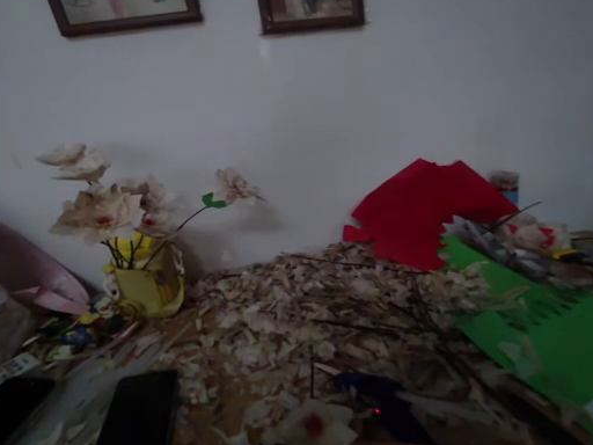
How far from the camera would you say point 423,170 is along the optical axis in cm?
64.8

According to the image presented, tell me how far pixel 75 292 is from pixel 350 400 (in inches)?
20.26

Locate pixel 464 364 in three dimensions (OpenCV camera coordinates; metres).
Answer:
(0.187, 0.206, 0.470)

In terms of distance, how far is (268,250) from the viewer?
696 millimetres

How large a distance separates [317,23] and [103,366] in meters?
0.70

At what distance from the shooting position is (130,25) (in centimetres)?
44.6

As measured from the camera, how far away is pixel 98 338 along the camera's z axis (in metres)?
0.55

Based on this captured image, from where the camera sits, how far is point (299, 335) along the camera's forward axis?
521 millimetres

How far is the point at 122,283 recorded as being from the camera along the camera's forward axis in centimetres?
56.1

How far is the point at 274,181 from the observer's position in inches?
24.72

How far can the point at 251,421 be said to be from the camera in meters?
0.42

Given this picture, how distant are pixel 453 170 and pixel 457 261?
20.7 cm

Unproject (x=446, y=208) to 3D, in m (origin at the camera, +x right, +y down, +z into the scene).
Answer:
(0.272, -0.040, 0.686)

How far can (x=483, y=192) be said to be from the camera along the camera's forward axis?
0.67m

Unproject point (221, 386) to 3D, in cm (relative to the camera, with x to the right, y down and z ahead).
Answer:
(-8.9, 24.6, 46.6)

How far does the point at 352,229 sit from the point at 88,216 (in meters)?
0.43

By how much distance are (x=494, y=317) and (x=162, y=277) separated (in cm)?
46.3
